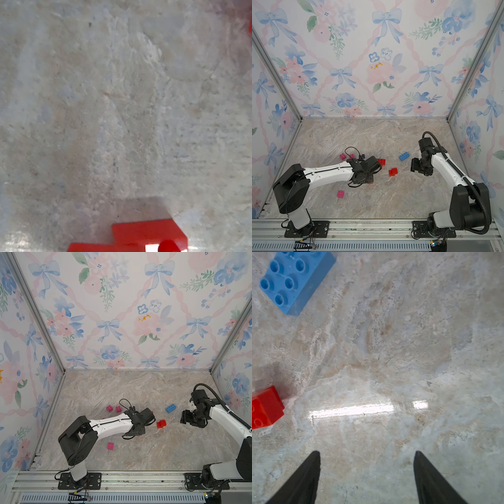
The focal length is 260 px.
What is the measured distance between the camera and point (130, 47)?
122mm

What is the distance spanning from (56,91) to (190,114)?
0.065 meters

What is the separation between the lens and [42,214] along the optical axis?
4.73 inches

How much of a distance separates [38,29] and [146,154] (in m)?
0.073

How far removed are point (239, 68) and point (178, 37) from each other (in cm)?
3.3

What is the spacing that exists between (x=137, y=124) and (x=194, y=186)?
4.1 cm

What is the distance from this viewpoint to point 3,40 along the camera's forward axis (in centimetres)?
11.3

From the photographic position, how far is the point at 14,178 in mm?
117

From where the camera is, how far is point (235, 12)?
12.9 cm

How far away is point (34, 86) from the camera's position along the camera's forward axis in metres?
0.116

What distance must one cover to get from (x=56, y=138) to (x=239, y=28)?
98 mm

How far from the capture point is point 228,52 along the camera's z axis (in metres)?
0.130

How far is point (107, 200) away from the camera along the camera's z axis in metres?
0.125

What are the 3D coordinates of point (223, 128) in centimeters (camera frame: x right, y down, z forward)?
(4.7, 0.2, 13.2)

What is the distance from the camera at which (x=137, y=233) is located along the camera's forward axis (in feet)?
0.386

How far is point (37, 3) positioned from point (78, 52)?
26mm

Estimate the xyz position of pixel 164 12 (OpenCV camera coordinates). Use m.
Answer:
(0.017, -0.048, 0.124)

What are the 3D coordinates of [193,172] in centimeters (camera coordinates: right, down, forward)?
(3.3, 2.2, 13.1)
